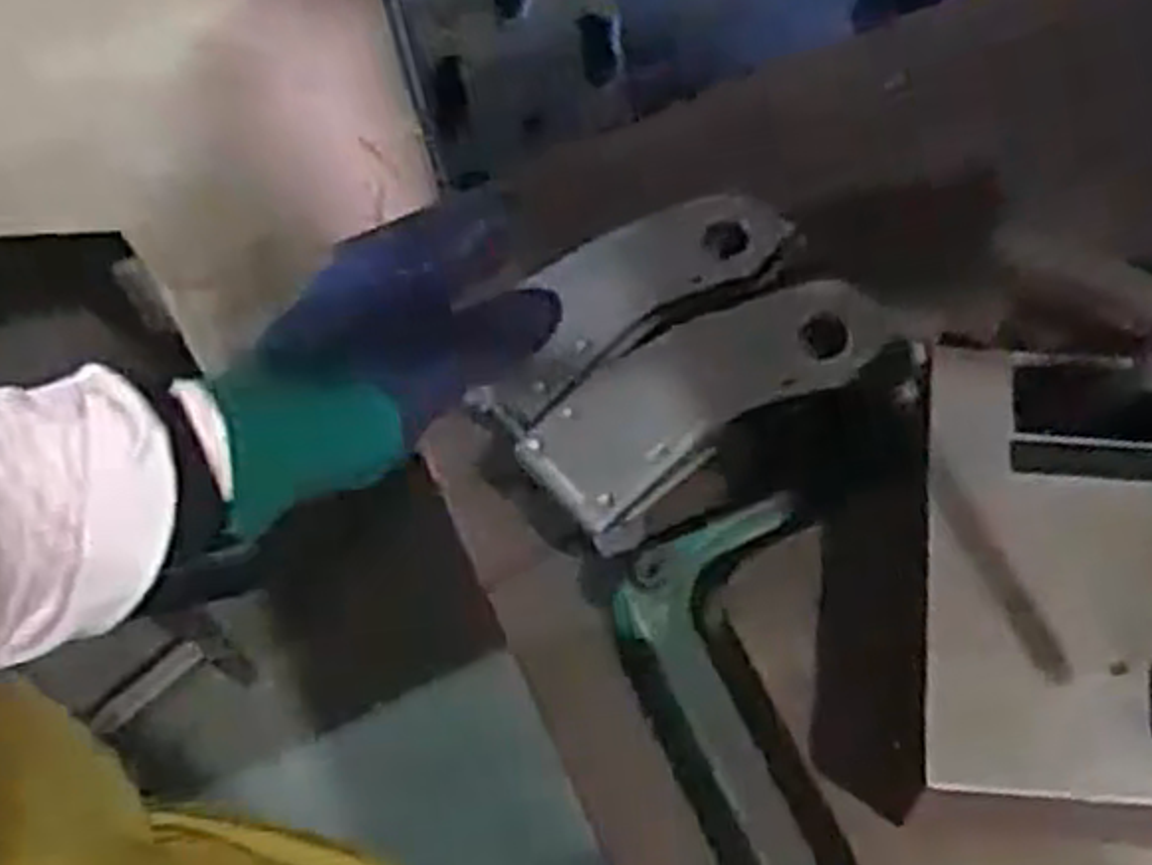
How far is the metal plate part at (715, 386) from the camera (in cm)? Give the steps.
Edges: (553, 502), (840, 285)
Real size ≈ 16.8 cm
Apparent size = √((840 − 553)² + (502 − 285)²) = 360 px
Focal length ≈ 1380 px
Distance from the camera = focal length × real size ÷ apparent size = 1380 × 16.8 ÷ 360 = 64.4 cm
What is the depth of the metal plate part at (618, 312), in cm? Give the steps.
Edges: (483, 413), (790, 226)
Real size ≈ 18.0 cm
Apparent size = √((790 − 483)² + (413 − 226)²) = 359 px
Distance from the camera = focal length × real size ÷ apparent size = 1380 × 18.0 ÷ 359 = 69.2 cm
